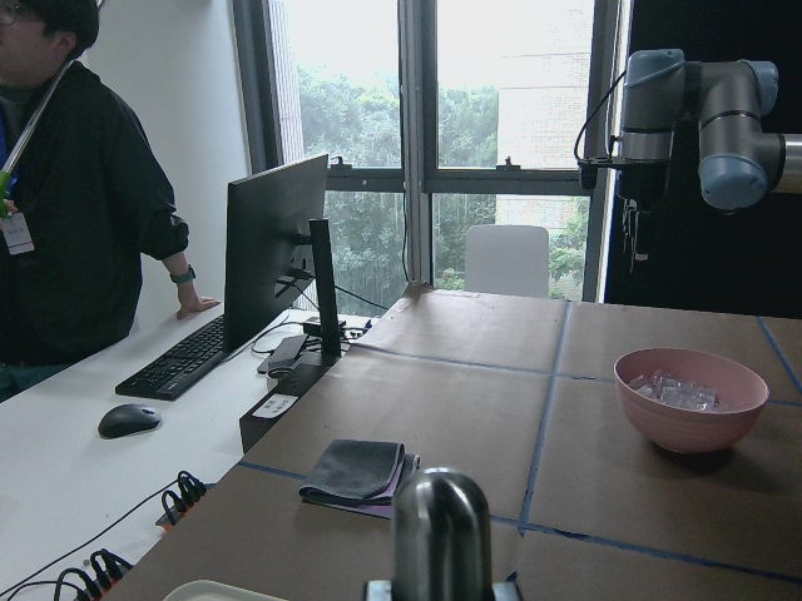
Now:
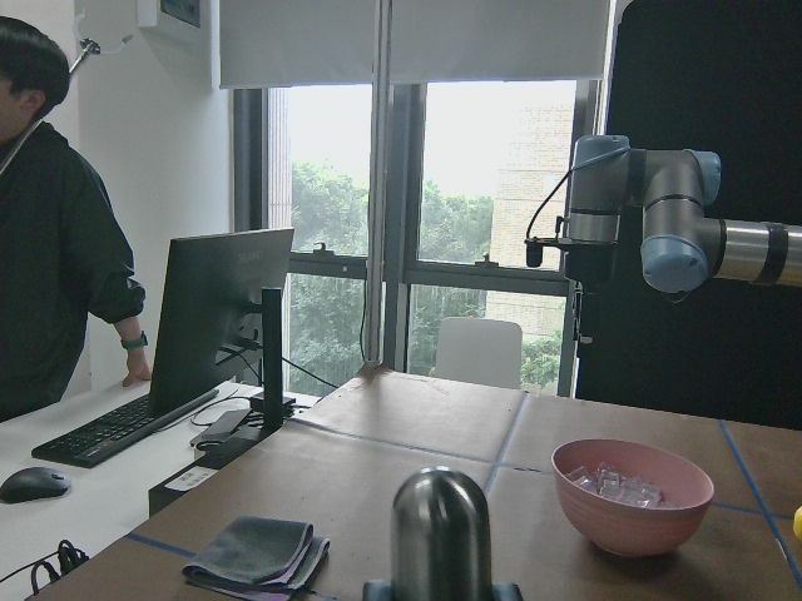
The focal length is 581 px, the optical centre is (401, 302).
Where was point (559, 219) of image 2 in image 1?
[612, 138]
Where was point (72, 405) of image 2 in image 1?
[139, 340]
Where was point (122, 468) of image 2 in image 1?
[201, 399]
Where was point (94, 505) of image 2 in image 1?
[187, 434]
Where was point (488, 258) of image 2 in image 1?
[507, 160]
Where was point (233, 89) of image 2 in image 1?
out of view
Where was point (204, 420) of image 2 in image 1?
[264, 347]
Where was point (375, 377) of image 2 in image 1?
[421, 296]
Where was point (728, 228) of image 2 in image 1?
[787, 143]
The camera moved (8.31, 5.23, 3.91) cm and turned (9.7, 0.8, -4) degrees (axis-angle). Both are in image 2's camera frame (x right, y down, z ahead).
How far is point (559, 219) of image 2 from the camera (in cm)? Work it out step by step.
Same point in image 1: (612, 138)
Lens distortion: small
Without the rotation = (612, 138) rotated by (-9.7, -0.8, 4) degrees = (604, 255)
Shift in x = 604 − 559 = 45 px
Pixels from centre = 604 − 401 = 203 px
Depth = (focal length × move right − pixels from centre × move ahead) ÷ shift = (581 × 8.31 − 203 × 3.91) ÷ 45 = (4828.11 − 793.73) ÷ 45 = 4034.38 ÷ 45 = 89.7 cm
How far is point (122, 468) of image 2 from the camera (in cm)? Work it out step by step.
Same point in image 1: (201, 399)
Lens distortion: small
Without the rotation = (201, 399) rotated by (-9.7, -0.8, 4) degrees = (173, 489)
Shift in x = 173 − 122 = 51 px
Pixels from centre = 173 − 401 = -228 px
Depth = (focal length × move right − pixels from centre × move ahead) ÷ shift = (581 × 8.31 − (-228) × 3.91) ÷ 51 = (4828.11 − (-891.48)) ÷ 51 = 5719.59 ÷ 51 = 112.1 cm
